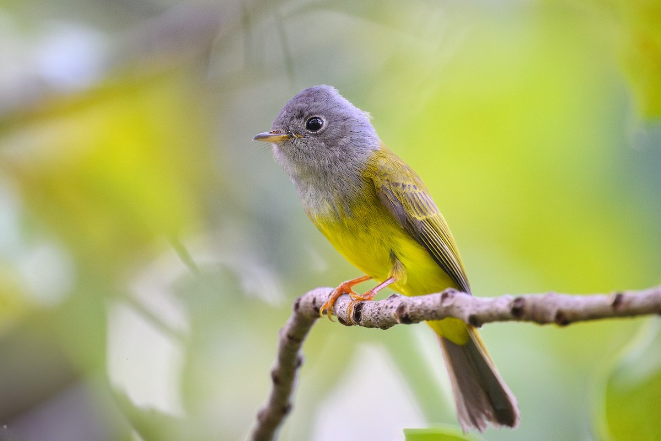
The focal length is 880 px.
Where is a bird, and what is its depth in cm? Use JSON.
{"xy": [385, 232], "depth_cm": 24.0}
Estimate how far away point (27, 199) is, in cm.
30.7
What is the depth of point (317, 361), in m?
0.306
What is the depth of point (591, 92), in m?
0.287
